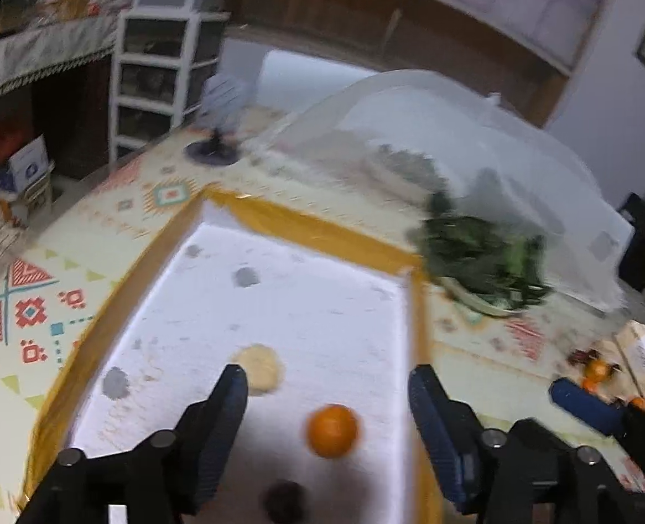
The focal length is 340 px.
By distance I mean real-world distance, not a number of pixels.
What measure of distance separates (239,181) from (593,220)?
591mm

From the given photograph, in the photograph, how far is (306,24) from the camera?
4.180 ft

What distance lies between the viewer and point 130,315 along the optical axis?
22.7 cm

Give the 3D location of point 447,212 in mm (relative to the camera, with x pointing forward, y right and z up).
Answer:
(386, 149, 60)

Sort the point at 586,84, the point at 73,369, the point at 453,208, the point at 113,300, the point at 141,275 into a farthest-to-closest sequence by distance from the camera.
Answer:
1. the point at 586,84
2. the point at 453,208
3. the point at 141,275
4. the point at 113,300
5. the point at 73,369

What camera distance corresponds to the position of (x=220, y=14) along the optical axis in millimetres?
1081

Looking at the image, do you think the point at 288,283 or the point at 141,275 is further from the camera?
the point at 288,283

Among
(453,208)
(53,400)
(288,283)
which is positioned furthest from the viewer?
(453,208)

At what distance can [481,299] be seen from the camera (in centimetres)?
35.6

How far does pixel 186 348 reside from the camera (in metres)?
0.229

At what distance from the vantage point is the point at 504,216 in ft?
1.510

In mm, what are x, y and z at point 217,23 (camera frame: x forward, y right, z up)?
(1103, -435, 990)

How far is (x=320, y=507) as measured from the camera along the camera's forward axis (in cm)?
17.2

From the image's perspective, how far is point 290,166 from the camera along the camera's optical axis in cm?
45.4

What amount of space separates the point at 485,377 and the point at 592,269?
37.4 centimetres

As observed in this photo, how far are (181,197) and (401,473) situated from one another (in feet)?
1.150

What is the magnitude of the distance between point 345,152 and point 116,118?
4.304 feet

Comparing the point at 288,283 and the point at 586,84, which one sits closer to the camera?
the point at 288,283

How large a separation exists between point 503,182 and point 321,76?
1.810ft

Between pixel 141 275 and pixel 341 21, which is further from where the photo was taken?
pixel 341 21

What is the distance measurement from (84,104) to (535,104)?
2015 mm

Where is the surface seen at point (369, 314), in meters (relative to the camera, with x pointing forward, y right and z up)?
(0.310, 0.043, -0.048)

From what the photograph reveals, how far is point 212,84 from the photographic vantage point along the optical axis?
0.391m
